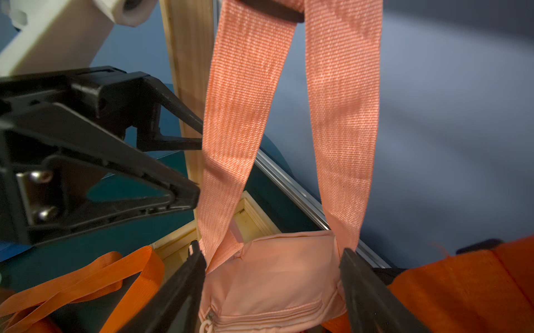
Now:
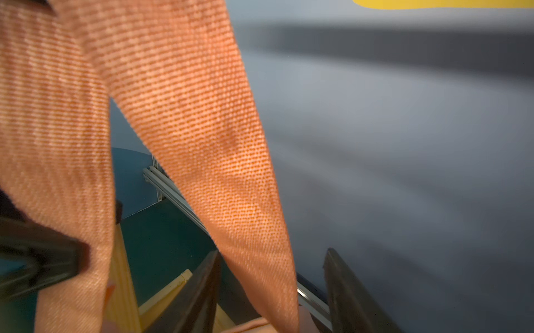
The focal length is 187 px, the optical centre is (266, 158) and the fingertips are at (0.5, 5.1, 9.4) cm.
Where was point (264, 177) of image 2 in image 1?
[370, 130]
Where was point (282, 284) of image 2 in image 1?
[357, 198]
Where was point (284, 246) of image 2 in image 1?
[368, 175]
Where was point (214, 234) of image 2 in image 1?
[320, 161]
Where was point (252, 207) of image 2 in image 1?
[354, 147]
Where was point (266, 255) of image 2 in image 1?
[352, 179]
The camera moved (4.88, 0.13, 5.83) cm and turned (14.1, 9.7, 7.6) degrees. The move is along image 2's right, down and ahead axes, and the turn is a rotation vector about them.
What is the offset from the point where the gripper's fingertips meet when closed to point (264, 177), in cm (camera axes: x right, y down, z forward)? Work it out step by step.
In image 1: (370, 130)
Lens distortion: small
With the camera's turn undone = (370, 130) rotated by (-14.1, -9.7, -7.6) degrees = (329, 166)
Shift in x = 329 - 264 = 65 px
Pixels from centre = 329 - 266 = 63 px
Depth = (focal length · move right - pixels from centre · move ahead) / shift = (187 · 4.88 - 63 · 5.83) / 65 = (912.56 - 367.29) / 65 = 545.27 / 65 = 8.4 cm
Right of the camera = (x - centre x) · depth / focal length = (264 - 266) · 8.4 / 187 = -0.1 cm
Down from the camera = (y - centre y) · depth / focal length = (177 - 158) · 8.4 / 187 = 0.9 cm
Offset = (right, down, depth) - fingertips = (-0.1, 0.9, 8.4) - (0.5, 5.1, 9.4) = (-0.6, -4.2, -1.0) cm
Would closing now pinch that exact spot? no
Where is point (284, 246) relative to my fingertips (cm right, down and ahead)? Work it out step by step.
In image 1: (368, 175)
Lens distortion: small
With the camera's turn undone = (368, 175) rotated by (-14.1, -9.7, -7.6) degrees = (338, 209)
Shift in x = 338 - 284 = 54 px
Pixels from centre = 338 - 266 = 72 px
Depth = (focal length · move right - pixels from centre · move ahead) / shift = (187 · 4.88 - 72 · 5.83) / 54 = (912.56 - 419.76) / 54 = 492.8 / 54 = 9.1 cm
Right of the camera ≈ 0.9 cm
Down from the camera ≈ 4.0 cm
Offset = (right, down, depth) - fingertips = (0.9, 4.0, 9.1) - (0.5, 5.1, 9.4) = (0.4, -1.1, -0.3) cm
Would closing now pinch that exact spot? maybe
